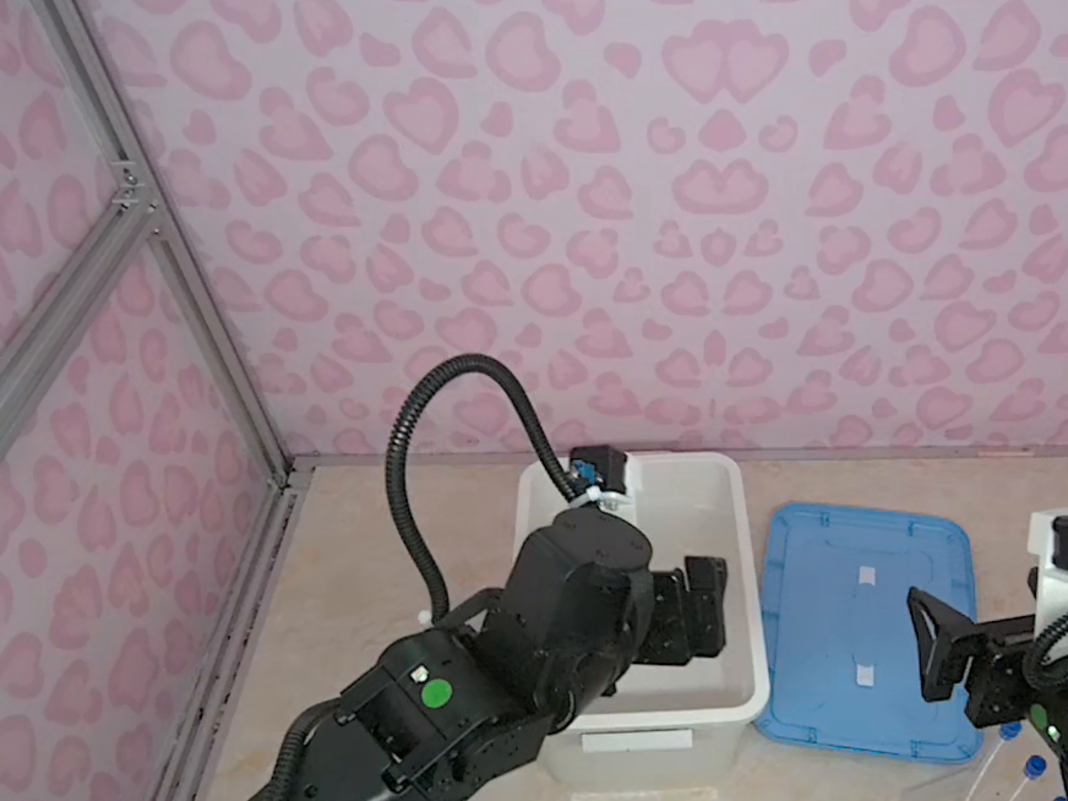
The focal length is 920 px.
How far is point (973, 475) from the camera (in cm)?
121.7
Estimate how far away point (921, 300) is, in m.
1.089
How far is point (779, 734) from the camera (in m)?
0.970
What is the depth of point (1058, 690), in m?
0.544
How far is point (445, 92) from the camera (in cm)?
90.9
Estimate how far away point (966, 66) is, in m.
0.893
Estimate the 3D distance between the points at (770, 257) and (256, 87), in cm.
55.5
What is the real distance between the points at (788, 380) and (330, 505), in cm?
61.6
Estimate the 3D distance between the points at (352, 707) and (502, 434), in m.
0.821
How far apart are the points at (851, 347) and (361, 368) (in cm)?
61.4
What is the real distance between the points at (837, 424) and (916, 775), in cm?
49.6
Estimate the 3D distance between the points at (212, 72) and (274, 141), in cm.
7.8
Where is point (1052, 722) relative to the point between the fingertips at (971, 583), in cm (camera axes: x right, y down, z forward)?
1.0, 7.5, -11.5
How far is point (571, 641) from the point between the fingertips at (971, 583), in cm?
31.5
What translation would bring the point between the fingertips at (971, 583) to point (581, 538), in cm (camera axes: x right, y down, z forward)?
-26.3, -3.3, -17.0
